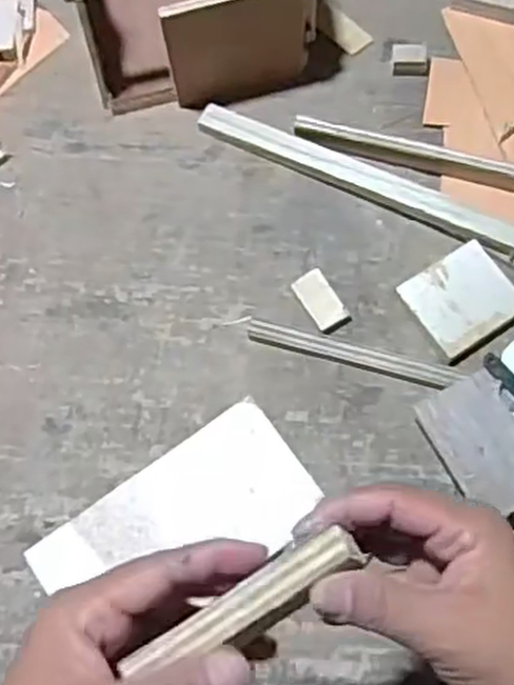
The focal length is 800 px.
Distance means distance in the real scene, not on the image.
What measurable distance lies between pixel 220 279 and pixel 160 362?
78 millimetres

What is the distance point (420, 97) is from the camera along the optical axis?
2.197ft

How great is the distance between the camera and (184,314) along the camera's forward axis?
2.001 feet

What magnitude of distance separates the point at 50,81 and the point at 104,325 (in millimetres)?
241

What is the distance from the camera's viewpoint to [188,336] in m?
0.603

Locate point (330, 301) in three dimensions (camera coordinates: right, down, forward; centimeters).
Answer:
(5.5, -3.1, 59.7)

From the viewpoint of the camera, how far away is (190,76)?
0.640 m

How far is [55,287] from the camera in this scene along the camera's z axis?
0.625 metres

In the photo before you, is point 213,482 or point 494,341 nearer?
point 213,482

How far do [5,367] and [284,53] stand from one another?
0.335 metres

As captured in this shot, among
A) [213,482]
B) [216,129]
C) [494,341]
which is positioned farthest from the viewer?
[216,129]

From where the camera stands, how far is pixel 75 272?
0.629 metres

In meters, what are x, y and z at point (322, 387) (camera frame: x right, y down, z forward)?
(0.048, 0.032, 0.578)

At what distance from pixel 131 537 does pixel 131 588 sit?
0.197 m

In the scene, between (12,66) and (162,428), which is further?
(12,66)

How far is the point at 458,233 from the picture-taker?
2.006 feet

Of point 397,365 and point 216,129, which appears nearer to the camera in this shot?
point 397,365

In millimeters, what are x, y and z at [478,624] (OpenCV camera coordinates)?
(86, 109, 309)

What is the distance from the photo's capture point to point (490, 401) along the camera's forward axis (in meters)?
0.542

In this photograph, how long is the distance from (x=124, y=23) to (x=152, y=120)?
0.307 feet

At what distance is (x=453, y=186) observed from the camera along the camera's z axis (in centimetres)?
63.6

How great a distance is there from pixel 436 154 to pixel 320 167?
9.5 centimetres

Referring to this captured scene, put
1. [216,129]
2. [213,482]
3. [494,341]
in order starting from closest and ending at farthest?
[213,482]
[494,341]
[216,129]
